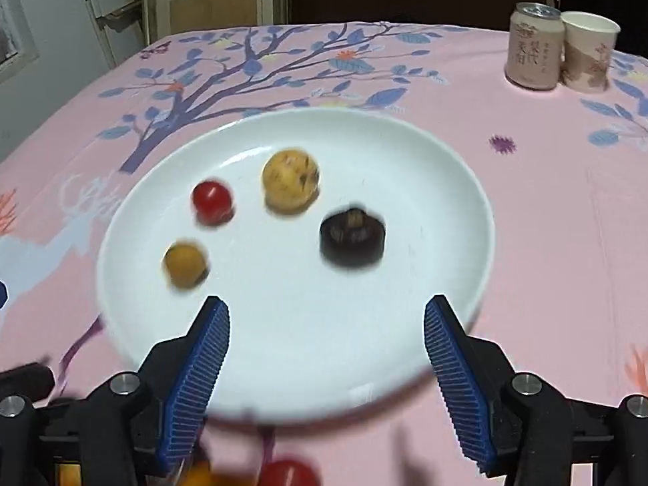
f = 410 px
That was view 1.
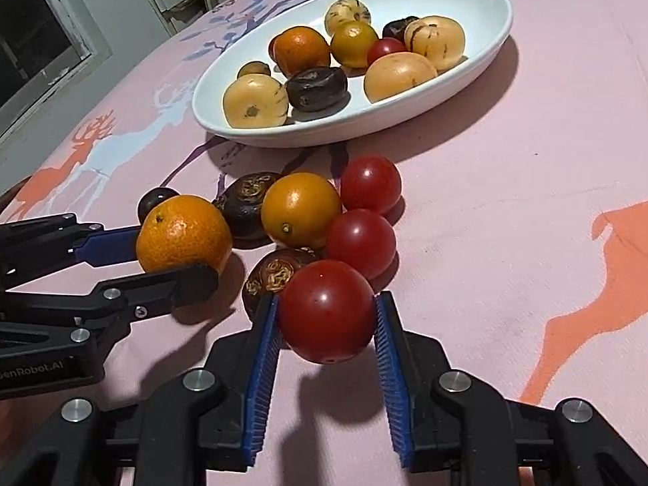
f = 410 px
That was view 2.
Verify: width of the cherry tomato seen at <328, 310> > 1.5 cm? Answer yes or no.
yes

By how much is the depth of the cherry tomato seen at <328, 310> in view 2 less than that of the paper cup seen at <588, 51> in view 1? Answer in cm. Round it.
26 cm

